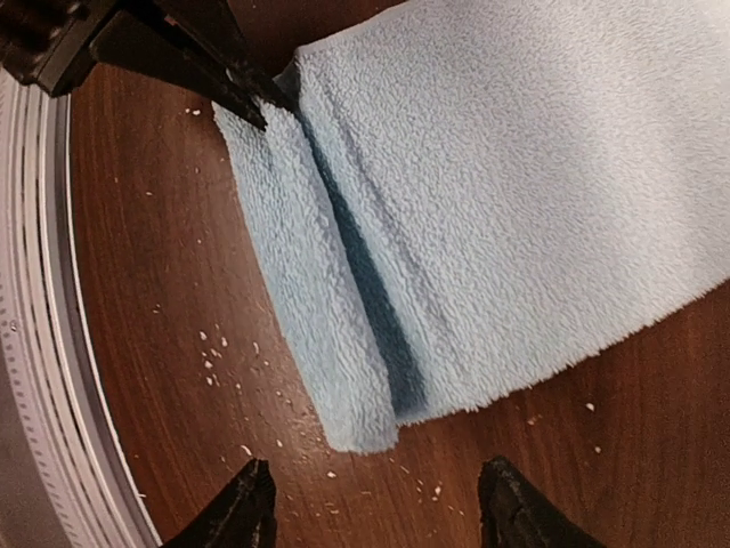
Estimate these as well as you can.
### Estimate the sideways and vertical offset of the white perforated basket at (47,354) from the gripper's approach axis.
left: 253 millimetres, down: 61 millimetres

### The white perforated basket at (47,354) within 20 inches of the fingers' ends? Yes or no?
yes

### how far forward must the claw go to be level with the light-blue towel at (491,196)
69 millimetres

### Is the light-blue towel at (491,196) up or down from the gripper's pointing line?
up

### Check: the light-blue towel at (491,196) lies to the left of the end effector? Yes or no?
no

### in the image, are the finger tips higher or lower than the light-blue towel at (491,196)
lower

